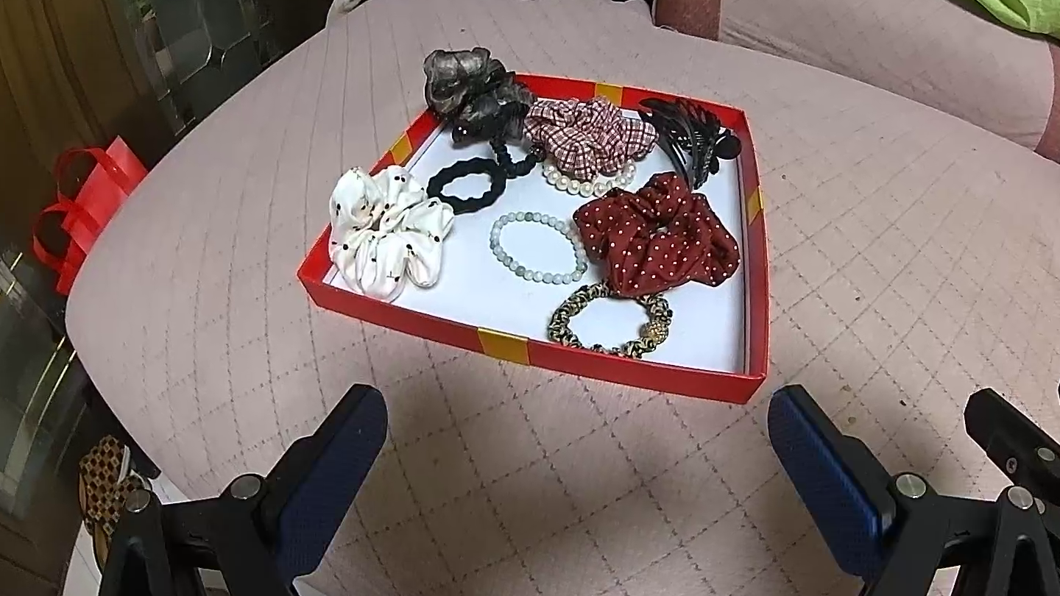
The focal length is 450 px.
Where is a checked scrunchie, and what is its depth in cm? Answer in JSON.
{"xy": [588, 134], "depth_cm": 31.9}
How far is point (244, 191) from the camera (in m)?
0.34
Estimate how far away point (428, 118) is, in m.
0.35
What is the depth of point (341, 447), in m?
0.08
